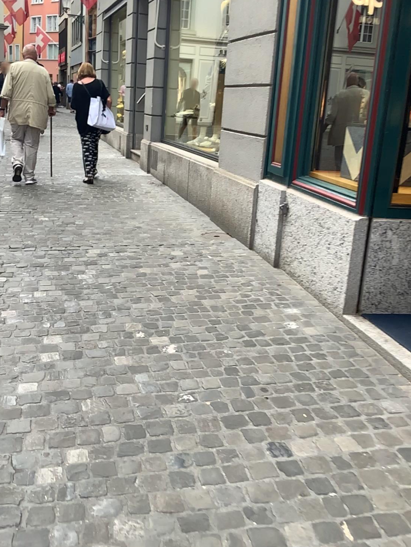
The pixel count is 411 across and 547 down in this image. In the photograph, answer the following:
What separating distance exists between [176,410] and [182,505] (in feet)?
1.92

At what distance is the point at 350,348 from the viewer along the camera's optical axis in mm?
3205

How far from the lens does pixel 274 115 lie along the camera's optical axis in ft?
14.4

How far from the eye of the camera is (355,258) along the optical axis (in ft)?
11.5

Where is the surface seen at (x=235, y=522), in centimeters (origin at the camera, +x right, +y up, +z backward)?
(9, -78, -191)

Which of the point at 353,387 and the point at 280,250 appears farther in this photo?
the point at 280,250

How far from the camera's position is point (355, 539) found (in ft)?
6.12

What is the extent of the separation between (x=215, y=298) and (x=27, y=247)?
1725 mm

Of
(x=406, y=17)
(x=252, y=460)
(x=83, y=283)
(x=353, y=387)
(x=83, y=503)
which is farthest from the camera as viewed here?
(x=83, y=283)

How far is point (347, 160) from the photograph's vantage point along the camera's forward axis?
4.34 metres

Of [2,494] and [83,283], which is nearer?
[2,494]

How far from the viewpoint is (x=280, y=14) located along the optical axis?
4.21 m

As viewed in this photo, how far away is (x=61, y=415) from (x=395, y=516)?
129 centimetres

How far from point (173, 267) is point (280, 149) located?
46.2 inches

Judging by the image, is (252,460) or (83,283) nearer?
(252,460)

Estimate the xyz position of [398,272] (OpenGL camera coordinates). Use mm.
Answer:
(1135, 4, -3544)

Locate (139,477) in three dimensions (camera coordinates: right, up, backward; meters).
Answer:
(-0.23, -0.70, -2.09)

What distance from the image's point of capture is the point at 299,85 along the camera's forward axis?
4.24 m

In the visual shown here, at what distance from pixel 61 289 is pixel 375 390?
80.9 inches

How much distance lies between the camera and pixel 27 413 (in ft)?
7.94

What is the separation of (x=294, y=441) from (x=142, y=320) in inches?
52.8

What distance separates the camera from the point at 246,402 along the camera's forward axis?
8.62 feet

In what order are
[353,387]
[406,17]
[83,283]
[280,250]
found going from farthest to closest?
[280,250]
[83,283]
[406,17]
[353,387]
